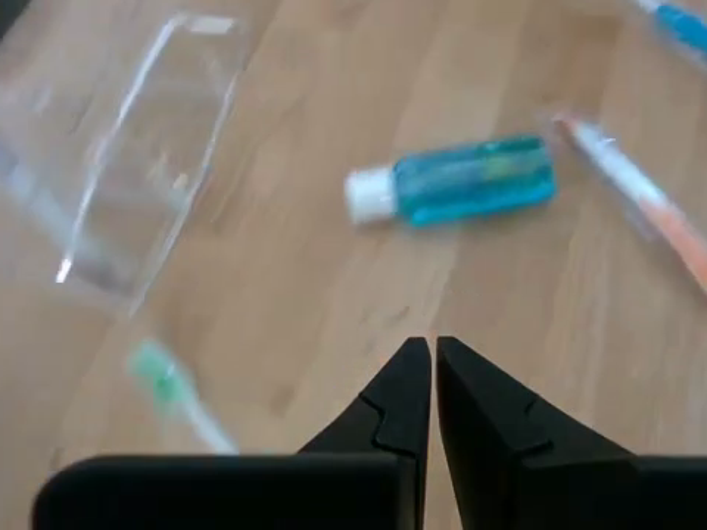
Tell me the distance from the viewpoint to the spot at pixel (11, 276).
23.7 centimeters
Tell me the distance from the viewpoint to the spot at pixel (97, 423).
20.6 centimeters
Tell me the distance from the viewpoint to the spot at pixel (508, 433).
6.2 centimeters
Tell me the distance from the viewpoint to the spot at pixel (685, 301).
19.0 centimeters
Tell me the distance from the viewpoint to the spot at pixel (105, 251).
23.5 centimeters
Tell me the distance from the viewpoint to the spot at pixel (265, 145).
24.6 centimeters
